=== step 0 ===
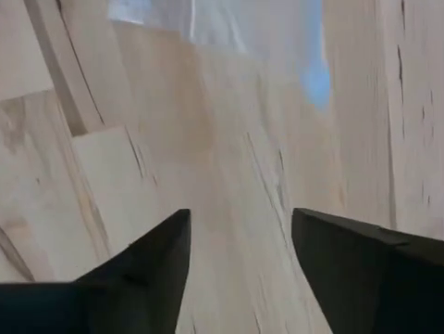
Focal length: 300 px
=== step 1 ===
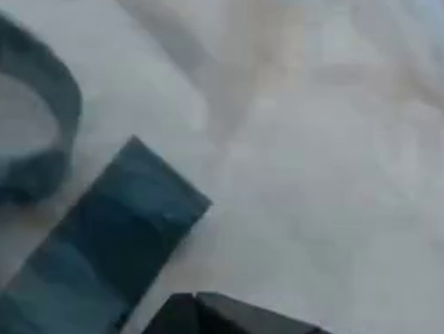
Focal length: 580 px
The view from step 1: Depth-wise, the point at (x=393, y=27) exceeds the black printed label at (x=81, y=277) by 4.7 centimeters.
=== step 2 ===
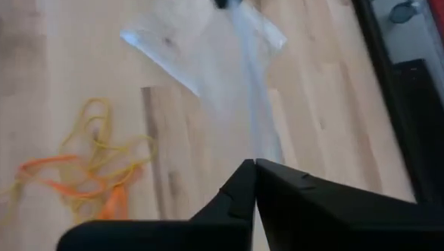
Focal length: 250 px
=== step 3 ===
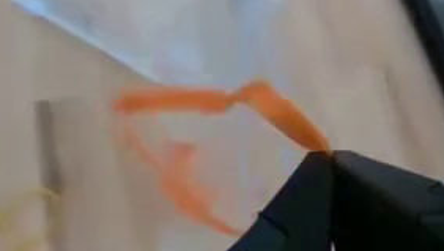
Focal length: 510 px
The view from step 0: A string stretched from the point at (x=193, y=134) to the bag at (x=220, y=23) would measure 7.2 centimeters.
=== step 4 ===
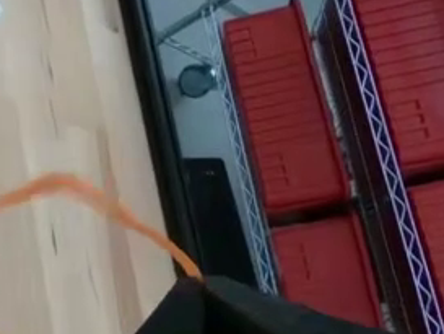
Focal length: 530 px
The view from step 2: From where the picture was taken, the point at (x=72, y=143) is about 25.2 centimeters away.
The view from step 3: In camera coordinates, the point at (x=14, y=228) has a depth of 29.6 centimeters.
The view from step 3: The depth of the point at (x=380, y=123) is 42.9 centimeters.
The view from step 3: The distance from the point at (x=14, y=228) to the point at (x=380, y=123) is 28.7 centimeters.
